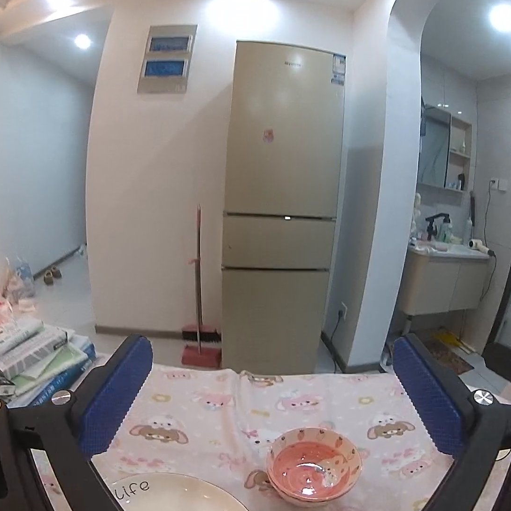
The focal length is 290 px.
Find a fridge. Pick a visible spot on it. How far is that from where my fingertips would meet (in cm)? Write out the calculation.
Where the fingertips would meet: at (272, 326), depth: about 13.1 cm
Fridge: at (287, 92), depth: about 113.8 cm
Forward = object depth - fingertip depth = 113.8 - 13.1 = 100.7 cm
Right of the fingertips: about 6.4 cm
Down from the fingertips: about -73.5 cm
Distance = sqrt(forward^2 + right^2 + down^2) = sqrt(100.7^2 + 6.4^2 + (-73.5)^2) = 124.8 cm
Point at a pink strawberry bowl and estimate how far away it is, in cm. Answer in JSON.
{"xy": [313, 465], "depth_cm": 32.4}
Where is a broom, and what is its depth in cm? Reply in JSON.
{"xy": [193, 355], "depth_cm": 160.8}
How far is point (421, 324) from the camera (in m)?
2.170
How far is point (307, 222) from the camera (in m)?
1.301
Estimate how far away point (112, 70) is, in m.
1.365
